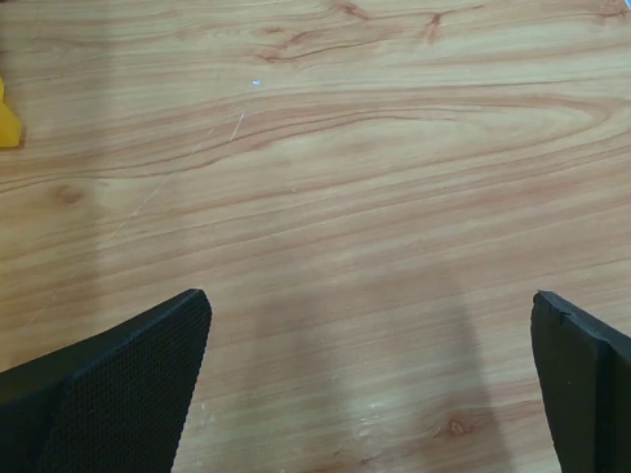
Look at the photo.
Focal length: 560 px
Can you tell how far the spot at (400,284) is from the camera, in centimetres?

19.8 cm

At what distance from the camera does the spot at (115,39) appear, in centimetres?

24.0 cm

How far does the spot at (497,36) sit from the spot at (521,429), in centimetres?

17.1 cm

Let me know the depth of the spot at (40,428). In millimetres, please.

86 mm

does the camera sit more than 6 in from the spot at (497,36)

yes

